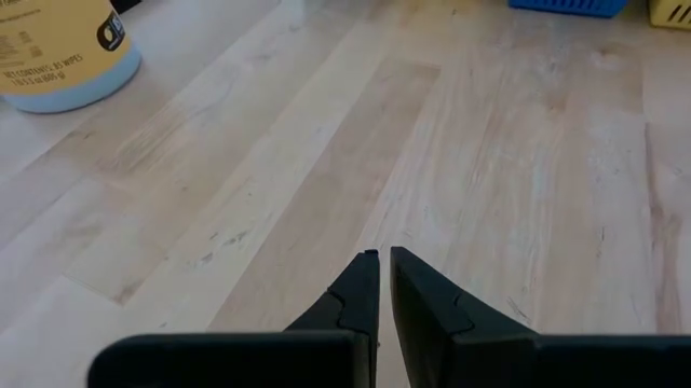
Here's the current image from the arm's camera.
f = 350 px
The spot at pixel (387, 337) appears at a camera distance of 15.6 centimeters.
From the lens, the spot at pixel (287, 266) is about 18.1 centimeters away.
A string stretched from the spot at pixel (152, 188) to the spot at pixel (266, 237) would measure 8.8 centimeters.
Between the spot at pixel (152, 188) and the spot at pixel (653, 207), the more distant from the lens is the spot at pixel (152, 188).
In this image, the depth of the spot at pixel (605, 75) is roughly 25.6 centimeters.
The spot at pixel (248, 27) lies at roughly 33.6 centimeters from the camera.
